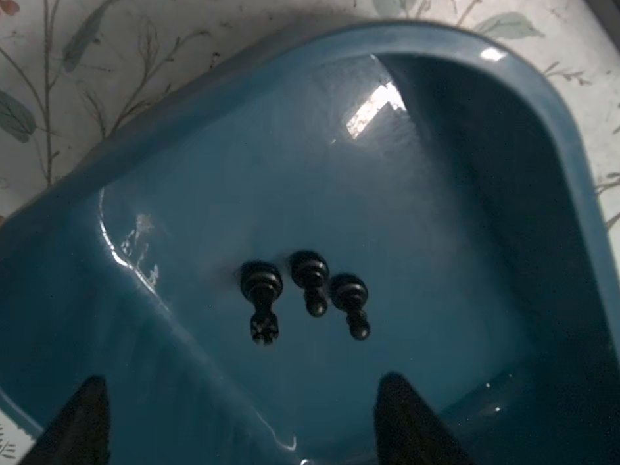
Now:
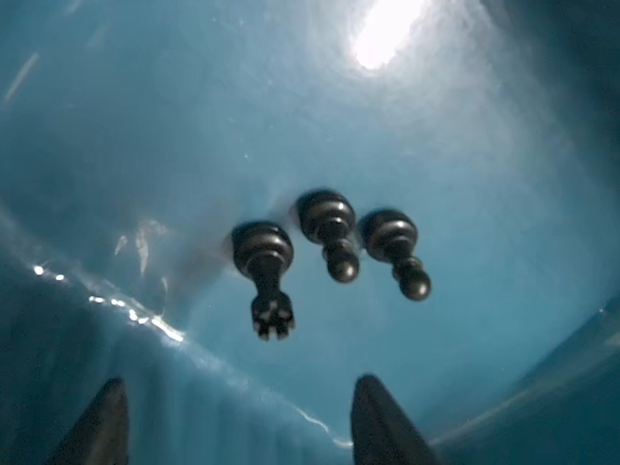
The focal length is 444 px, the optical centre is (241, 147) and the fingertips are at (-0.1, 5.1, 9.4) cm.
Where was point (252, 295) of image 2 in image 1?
[252, 311]
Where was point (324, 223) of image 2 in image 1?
[308, 274]
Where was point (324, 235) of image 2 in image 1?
[307, 282]
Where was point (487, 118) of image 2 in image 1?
[426, 229]
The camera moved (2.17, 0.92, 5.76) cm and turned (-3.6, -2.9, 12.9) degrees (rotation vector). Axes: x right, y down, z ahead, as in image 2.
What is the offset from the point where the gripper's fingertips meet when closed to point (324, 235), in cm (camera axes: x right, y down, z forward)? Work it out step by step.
Same point in image 1: (307, 282)
Lens distortion: small, but non-square pixels can throw off triangulation
Depth ≈ 12.1 cm
Right of the camera ≈ 2.3 cm
Down from the camera ≈ 2.2 cm
From the fingertips = (right, down, depth) − fingertips = (2.3, 2.2, 12.1) − (-0.1, 5.1, 9.4) = (2.4, -2.9, 2.7) cm
Between the fingers? no
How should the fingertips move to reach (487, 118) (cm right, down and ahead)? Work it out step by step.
Same point in image 1: (426, 229)
Lens distortion: small, but non-square pixels can throw off triangulation
Depth ≈ 12.0 cm
Right of the camera = (x − centre x) × depth ÷ focal length = (487 − 241) × 12.0 ÷ 444 = 6.6 cm
Down from the camera = (y − centre y) × depth ÷ focal length = (118 − 147) × 12.0 ÷ 444 = -0.8 cm
From the fingertips = (right, down, depth) − fingertips = (6.6, -0.8, 12.0) − (-0.1, 5.1, 9.4) = (6.7, -5.9, 2.6) cm
Between the fingers? no
